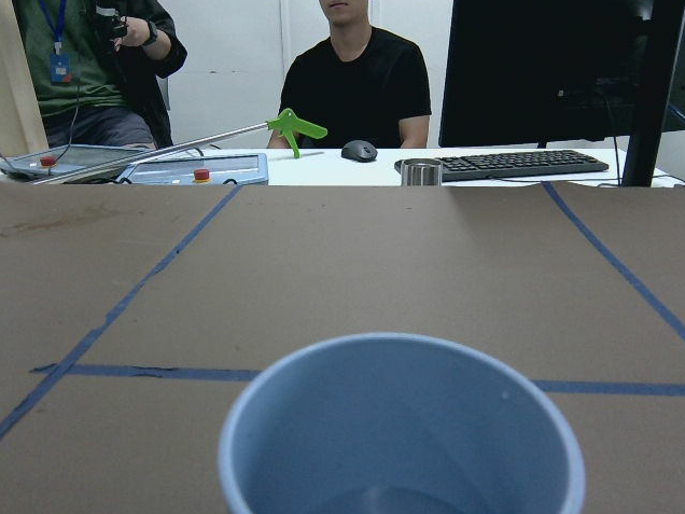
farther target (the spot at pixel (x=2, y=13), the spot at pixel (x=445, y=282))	The spot at pixel (x=2, y=13)
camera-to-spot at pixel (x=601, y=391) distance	28.1 centimeters
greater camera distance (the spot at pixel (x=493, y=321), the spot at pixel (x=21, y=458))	The spot at pixel (x=493, y=321)
